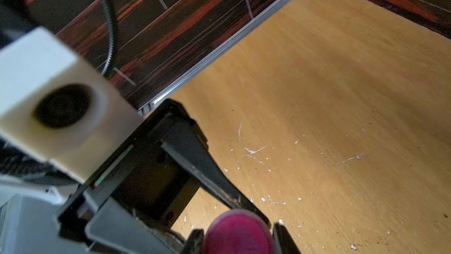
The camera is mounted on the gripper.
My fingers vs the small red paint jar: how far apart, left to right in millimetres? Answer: right by 2
